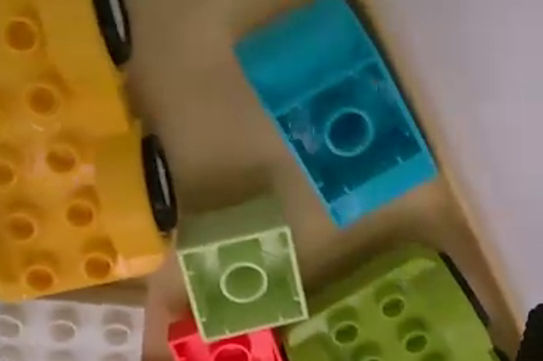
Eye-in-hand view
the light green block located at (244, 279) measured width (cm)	3.2
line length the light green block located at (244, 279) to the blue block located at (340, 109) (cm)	5.7
